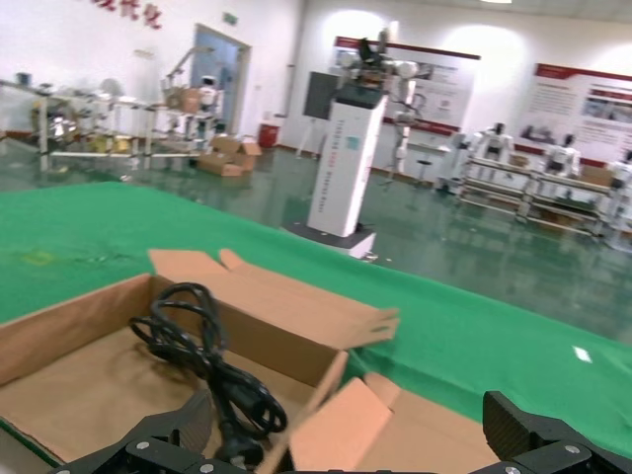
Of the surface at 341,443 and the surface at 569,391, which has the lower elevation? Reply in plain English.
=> It's the surface at 569,391.
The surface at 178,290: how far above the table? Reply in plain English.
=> Its height is 5.8 centimetres.
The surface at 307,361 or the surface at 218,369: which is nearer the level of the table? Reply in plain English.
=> The surface at 307,361 is lower.
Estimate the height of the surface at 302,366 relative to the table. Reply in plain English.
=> It's 1.7 centimetres up.
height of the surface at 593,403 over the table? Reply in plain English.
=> Its height is 0.0 centimetres.
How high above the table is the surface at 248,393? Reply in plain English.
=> Its height is 4.3 centimetres.
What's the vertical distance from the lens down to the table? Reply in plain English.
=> The camera is at 26.6 centimetres.
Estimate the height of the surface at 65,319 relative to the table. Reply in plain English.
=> Its height is 4.2 centimetres.
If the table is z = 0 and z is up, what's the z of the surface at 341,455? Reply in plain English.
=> It's 3.5 centimetres up.
